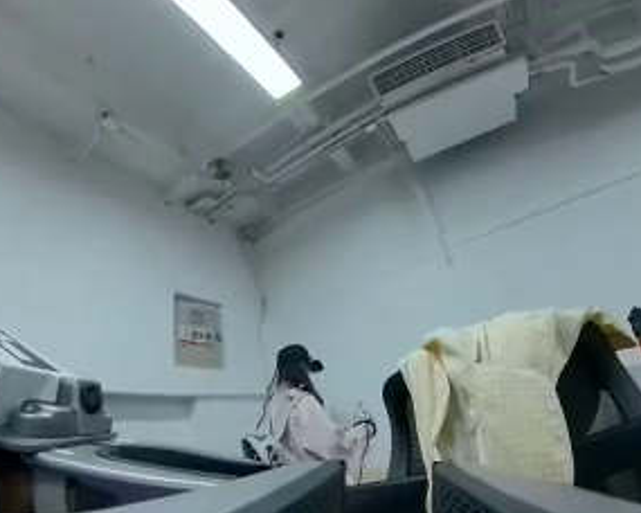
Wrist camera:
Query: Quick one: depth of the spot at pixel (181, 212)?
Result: 2.97 m
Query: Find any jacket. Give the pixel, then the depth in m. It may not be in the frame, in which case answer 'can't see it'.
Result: (518, 397), 0.22 m
